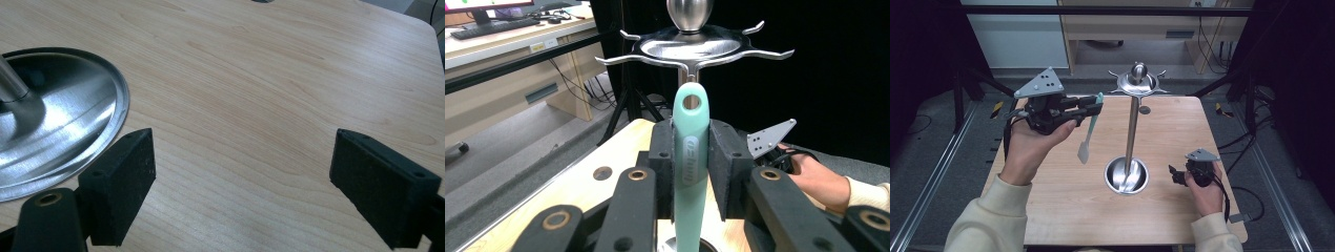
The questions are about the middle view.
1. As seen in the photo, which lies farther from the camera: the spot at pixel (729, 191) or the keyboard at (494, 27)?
The keyboard at (494, 27).
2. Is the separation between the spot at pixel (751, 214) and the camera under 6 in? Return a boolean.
True
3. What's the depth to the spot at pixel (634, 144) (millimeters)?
672 mm.
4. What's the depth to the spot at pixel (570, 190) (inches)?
21.4 in.
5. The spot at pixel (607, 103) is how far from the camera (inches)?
78.5 in.
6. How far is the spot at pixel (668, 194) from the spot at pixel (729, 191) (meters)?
0.021 m.
